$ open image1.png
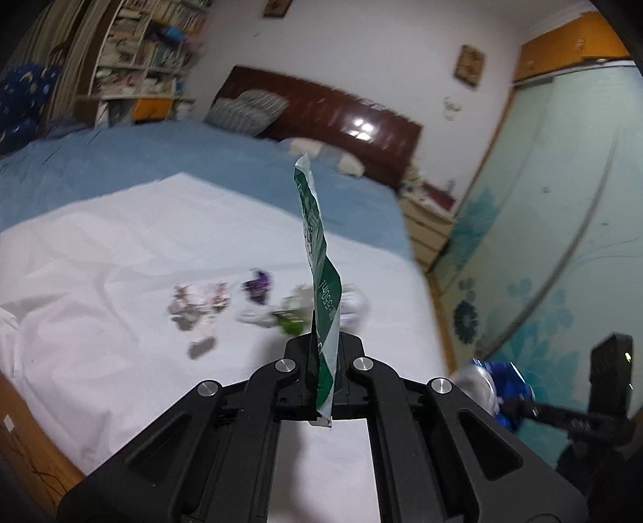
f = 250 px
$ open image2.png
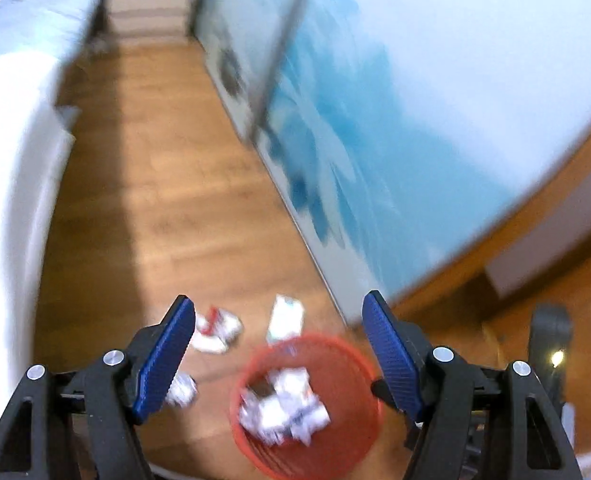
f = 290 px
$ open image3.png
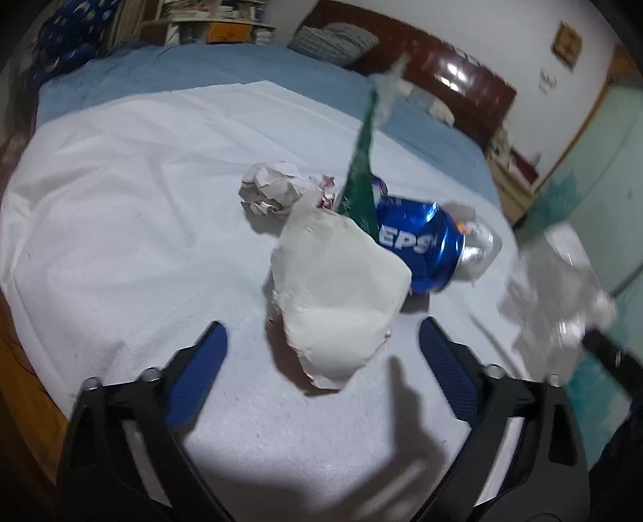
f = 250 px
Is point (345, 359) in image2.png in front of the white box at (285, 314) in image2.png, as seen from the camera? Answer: Yes
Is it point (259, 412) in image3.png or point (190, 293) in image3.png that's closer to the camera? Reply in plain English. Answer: point (259, 412) in image3.png
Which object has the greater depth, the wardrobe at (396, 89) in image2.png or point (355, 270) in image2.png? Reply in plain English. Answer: I think point (355, 270) in image2.png.
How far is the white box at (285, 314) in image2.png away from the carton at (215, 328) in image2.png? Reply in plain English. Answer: Approximately 0.20 m.
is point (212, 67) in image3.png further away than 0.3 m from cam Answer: Yes
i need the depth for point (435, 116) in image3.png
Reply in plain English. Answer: Looks like 1.22 m.
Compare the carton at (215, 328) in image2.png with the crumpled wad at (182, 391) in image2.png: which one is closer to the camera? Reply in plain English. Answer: Pretty sure it's the crumpled wad.
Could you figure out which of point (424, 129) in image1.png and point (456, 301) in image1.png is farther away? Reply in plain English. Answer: point (424, 129) in image1.png
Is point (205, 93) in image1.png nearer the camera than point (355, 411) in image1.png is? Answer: No
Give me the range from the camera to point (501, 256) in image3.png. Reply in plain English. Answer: Approximately 0.38 m.
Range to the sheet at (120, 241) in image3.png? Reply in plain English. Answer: 0.15 m, roughly.
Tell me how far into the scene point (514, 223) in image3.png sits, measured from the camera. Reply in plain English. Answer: Point (514, 223) in image3.png sits about 1.44 m away.
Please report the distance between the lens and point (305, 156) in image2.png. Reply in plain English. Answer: 0.83 m or so.
